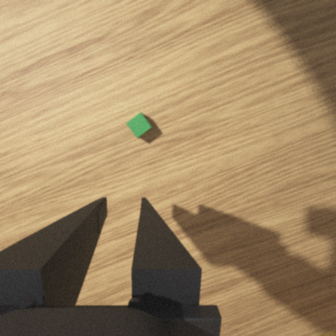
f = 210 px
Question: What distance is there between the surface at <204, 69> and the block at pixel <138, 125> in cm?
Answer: About 10.3 cm apart.

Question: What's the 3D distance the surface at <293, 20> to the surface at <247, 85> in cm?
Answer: Just about 8.4 cm.

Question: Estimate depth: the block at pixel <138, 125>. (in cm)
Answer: I'd estimate 23.3 cm.

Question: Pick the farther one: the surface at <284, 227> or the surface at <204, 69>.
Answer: The surface at <284, 227> sits farther back.

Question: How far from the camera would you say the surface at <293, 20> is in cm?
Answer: About 24.7 cm from the camera.

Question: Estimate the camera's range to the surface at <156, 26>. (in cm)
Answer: About 23.1 cm from the camera.

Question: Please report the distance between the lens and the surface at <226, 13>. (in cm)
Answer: Estimated at 23.7 cm.

